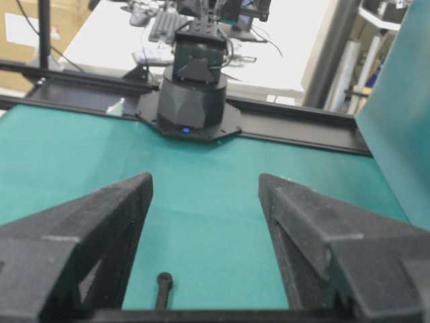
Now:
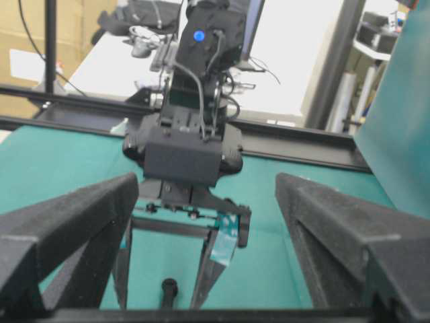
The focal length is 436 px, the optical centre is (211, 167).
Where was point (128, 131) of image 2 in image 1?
[125, 111]
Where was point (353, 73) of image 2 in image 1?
[358, 41]
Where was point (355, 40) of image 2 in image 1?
[360, 7]
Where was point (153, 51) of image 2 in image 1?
[152, 19]
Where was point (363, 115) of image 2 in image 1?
[366, 85]
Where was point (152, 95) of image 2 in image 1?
[150, 70]
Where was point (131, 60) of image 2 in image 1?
[129, 29]
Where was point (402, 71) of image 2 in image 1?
[408, 53]
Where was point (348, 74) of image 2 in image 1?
[352, 42]
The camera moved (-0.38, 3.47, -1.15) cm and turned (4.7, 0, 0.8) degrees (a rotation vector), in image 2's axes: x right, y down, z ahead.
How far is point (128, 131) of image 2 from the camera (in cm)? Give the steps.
Same point in image 1: (125, 111)
Lens distortion: small
Without the rotation = (125, 111) rotated by (-4.7, 0, -0.8) degrees = (125, 148)
Disparity in y = 148 - 131 = 17 px
Pixels from centre = 148 - 167 = -19 px
Depth = (focal length × move down - pixels from centre × move ahead) / disparity = (436 × 3.47 - (-19) × (-1.15)) / 17 = (1512.92 - 21.85) / 17 = 1491.07 / 17 = 87.7 cm
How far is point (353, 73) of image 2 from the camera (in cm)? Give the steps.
Same point in image 1: (358, 41)
Lens distortion: small
Without the rotation = (358, 41) rotated by (-4.7, 0, -0.8) degrees = (354, 77)
Disparity in y = 77 - 73 = 4 px, too small to triangulate
Estimated depth ≈ 309.7 cm
